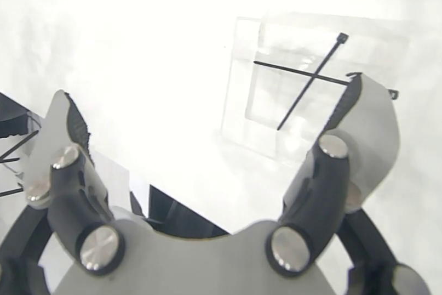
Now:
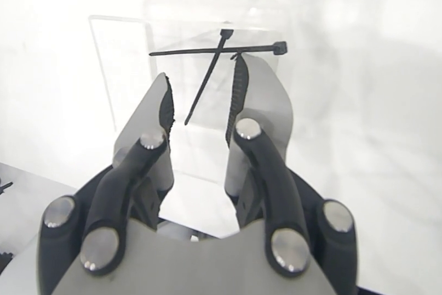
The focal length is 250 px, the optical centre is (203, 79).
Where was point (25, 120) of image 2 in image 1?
[121, 106]
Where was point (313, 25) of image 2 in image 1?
[416, 52]
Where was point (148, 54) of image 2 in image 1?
[253, 61]
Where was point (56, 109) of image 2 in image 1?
[153, 100]
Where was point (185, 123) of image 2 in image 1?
[278, 129]
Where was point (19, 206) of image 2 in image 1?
hidden
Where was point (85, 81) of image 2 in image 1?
[189, 79]
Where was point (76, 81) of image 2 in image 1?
[181, 78]
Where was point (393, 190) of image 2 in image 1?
out of view
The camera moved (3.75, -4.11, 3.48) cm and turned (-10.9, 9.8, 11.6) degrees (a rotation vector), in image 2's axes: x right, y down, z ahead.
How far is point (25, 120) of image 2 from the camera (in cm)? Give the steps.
In image 1: (121, 106)
Lens distortion: too large to triangulate
Estimated depth ≈ 25.8 cm
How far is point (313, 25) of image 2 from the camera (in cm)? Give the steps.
In image 1: (416, 52)
Lens distortion: small
Corrected for the turn = (416, 52) rotated by (10.9, -9.8, -11.6) degrees = (346, -27)
Parallax in y = -27 − 25 = -52 px
Pixels from centre = -27 − 79 = -106 px
Depth = (focal length × move down − pixels from centre × move ahead) / parallax = (250 × (-4.11) − (-106) × 3.48) / (-52) = (-1027.5 − (-368.88)) / (-52) = -658.62 / (-52) = 12.7 cm
